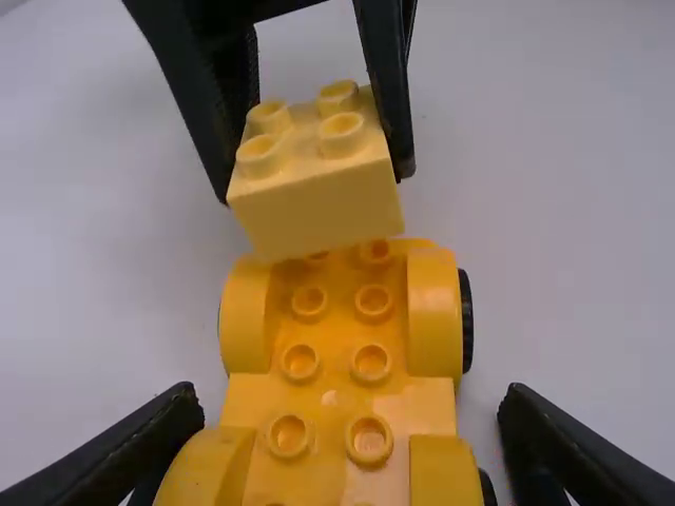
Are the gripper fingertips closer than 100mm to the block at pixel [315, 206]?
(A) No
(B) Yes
(B) Yes
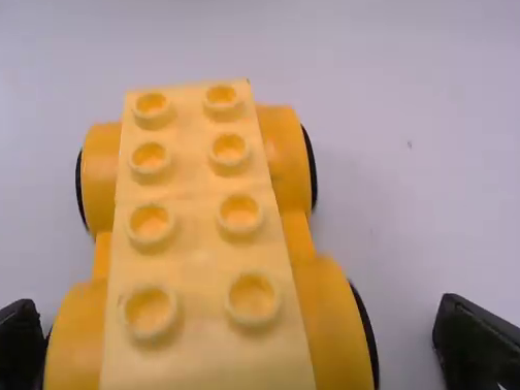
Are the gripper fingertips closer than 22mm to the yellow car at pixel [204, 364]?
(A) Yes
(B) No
(B) No
